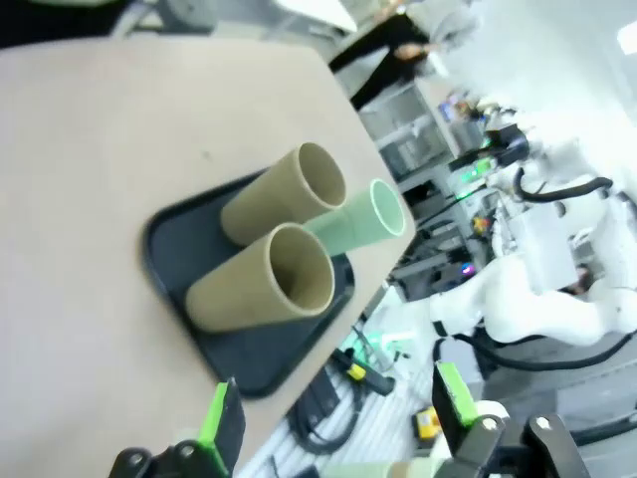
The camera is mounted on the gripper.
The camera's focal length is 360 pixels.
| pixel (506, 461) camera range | 3 inches |
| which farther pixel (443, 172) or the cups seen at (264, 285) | pixel (443, 172) |
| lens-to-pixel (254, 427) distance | 16 inches |
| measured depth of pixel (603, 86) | 118 inches |
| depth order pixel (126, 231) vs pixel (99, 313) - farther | pixel (126, 231) |
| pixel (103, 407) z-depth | 11 inches |
